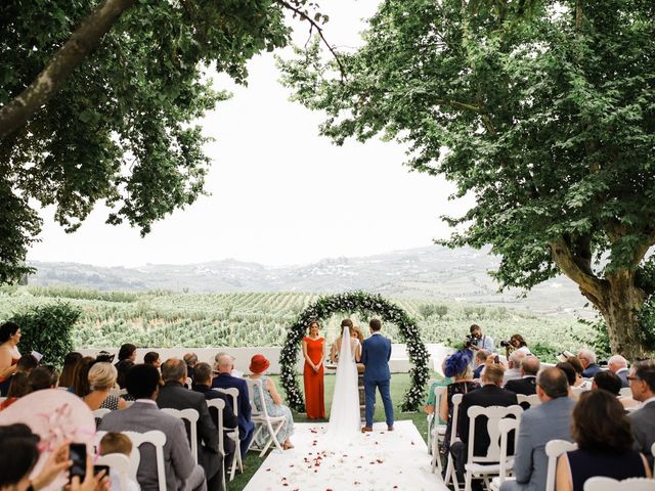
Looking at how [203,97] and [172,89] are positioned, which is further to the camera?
[203,97]

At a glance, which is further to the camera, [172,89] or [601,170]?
[601,170]

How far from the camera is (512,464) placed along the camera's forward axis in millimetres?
5227

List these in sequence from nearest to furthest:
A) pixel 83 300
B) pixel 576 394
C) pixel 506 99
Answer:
pixel 576 394 → pixel 506 99 → pixel 83 300

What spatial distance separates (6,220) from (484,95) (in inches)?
514

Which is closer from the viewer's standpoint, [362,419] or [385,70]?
[362,419]

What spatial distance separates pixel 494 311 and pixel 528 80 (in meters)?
27.0

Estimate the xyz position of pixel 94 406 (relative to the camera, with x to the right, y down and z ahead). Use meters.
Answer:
(-2.26, 1.57, 4.83)

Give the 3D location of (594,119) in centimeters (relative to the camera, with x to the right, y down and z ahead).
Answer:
(616, -292, 1148)

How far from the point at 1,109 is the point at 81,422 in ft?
13.7

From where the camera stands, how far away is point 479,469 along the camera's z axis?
5.27 m

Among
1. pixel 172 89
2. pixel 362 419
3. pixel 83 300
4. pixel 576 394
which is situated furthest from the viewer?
pixel 83 300

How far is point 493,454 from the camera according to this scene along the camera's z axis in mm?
5363

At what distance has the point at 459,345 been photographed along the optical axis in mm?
16422

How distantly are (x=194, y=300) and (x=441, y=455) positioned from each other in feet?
131

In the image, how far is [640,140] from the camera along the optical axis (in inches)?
448

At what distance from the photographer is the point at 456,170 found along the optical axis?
14.5 m

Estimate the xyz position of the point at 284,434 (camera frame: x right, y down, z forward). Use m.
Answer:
(-0.74, 3.20, 8.43)

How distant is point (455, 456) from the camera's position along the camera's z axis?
228 inches

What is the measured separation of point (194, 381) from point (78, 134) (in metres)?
6.48

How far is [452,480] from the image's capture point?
643 cm

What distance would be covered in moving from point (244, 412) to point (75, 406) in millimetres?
5238

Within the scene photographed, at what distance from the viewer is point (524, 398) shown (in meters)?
5.77
